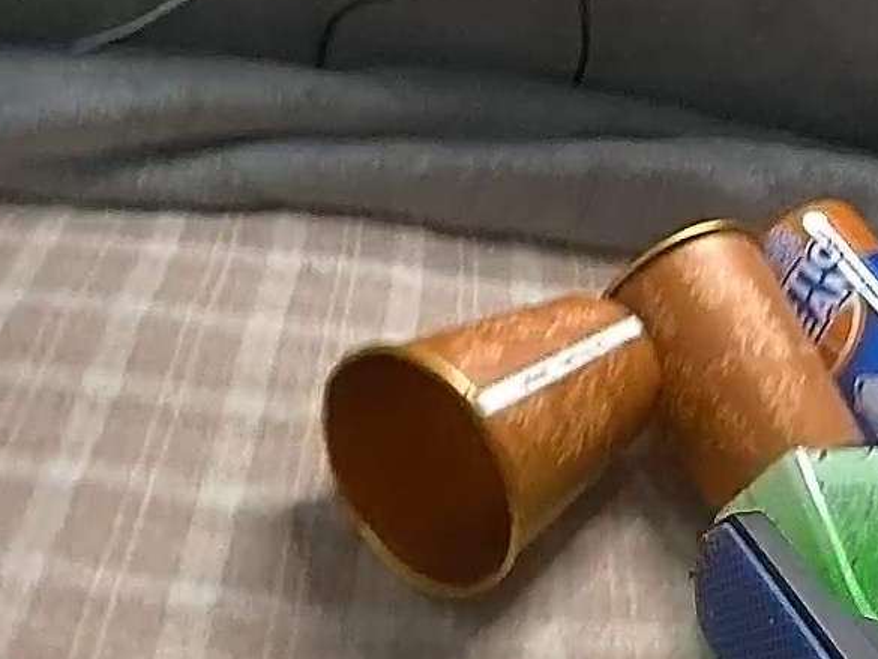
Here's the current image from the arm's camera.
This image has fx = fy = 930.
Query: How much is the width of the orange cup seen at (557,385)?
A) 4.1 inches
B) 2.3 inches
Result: B
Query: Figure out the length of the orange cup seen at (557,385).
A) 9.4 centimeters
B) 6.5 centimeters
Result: A
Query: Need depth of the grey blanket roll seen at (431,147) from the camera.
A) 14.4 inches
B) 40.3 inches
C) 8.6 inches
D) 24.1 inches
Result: A
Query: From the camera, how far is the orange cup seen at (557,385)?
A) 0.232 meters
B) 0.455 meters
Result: A
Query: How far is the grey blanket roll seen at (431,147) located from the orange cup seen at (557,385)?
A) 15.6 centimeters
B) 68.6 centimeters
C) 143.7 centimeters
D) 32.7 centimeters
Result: A
